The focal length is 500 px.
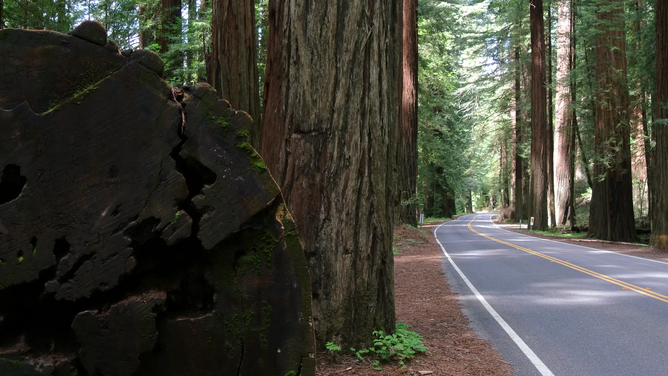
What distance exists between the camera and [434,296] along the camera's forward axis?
977cm

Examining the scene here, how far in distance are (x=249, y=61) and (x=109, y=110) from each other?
601 centimetres

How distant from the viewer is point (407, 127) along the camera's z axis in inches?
950

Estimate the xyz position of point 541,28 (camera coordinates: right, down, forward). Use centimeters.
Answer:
(1325, -1015, 3203)

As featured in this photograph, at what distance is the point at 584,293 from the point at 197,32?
12.2 metres

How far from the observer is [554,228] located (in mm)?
32969

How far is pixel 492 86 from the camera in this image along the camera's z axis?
41094mm

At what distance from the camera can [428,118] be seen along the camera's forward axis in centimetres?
3447

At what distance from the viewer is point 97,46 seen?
2.31 metres

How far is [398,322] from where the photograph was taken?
22.8ft

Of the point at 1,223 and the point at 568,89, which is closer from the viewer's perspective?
the point at 1,223

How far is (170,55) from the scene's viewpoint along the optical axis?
1510cm

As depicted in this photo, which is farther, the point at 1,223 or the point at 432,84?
the point at 432,84

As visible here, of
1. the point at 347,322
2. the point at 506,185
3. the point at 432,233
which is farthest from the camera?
the point at 506,185

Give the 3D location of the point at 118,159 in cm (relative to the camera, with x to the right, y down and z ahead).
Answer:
(-98, -13, 229)

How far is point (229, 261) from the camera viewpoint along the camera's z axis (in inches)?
94.2

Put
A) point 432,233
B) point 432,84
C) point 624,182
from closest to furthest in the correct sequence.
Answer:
point 624,182, point 432,233, point 432,84

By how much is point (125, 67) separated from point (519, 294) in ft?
31.2

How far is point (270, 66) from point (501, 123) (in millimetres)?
43297

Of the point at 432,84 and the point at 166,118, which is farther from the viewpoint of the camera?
the point at 432,84

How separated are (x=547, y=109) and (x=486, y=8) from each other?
32.5 feet

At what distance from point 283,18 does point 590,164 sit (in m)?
25.4

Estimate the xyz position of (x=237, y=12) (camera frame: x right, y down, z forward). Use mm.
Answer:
(-1529, -2784, 7992)
